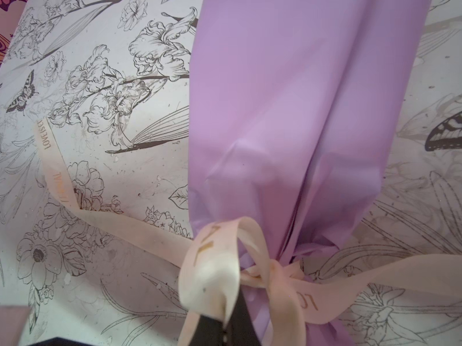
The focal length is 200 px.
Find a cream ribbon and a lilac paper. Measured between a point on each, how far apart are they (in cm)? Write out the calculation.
Cream ribbon: at (440, 272), depth ≈ 12.3 cm
Lilac paper: at (302, 63), depth ≈ 9.8 cm
Difference across the image ≈ 14.8 cm
Depth difference = 12.3 - 9.8 = 2.5 cm
Distance = sqrt(difference across the image^2 + depth difference^2) = sqrt(14.8^2 + 2.5^2) = 15.0 cm
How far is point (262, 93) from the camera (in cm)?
10.6
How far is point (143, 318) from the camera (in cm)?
18.8
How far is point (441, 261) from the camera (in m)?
0.124
